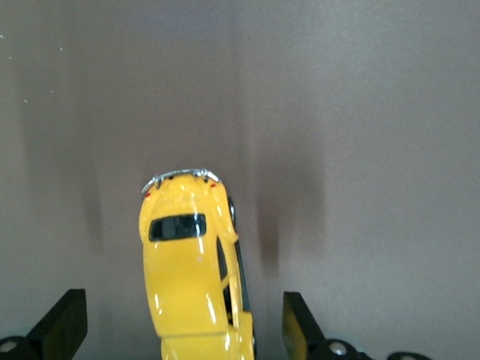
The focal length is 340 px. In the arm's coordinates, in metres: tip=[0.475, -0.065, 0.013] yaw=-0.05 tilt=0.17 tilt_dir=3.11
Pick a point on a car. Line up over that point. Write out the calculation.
Car: pixel (190, 288)
Spot straight below the gripper: (187, 298)
Gap right in the picture ≈ 0.005 m
Gap up in the picture ≈ 0.013 m
Picture right, in the arm's axes = (cos(yaw), sin(yaw)) = (cos(-0.05), sin(-0.05)) = (0.999, -0.050)
Picture up, in the arm's axes = (-sin(yaw), cos(yaw)) = (0.050, 0.999)
Move = gap right * picture right + gap up * picture up = 0.005 * (0.999, -0.050) + 0.013 * (0.050, 0.999) = (0.006, 0.013) m
New position = tip + move = (0.475, -0.065) + (0.006, 0.013) = (0.481, -0.052) m
Length of the move = sqrt(0.006^2 + 0.013^2) = 0.014 m
Lined up before moving (within 0.02 m)? 0.014 < 0.02, so yes
